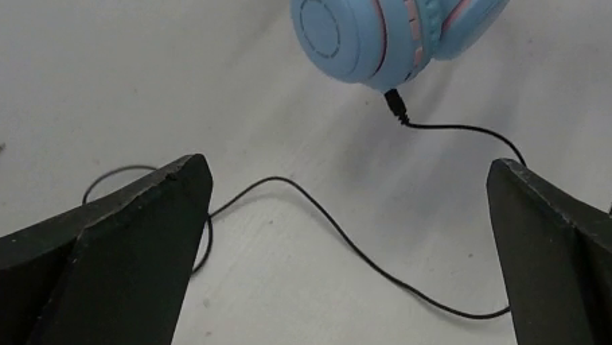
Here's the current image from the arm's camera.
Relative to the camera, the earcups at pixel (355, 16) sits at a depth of 25.6 cm.
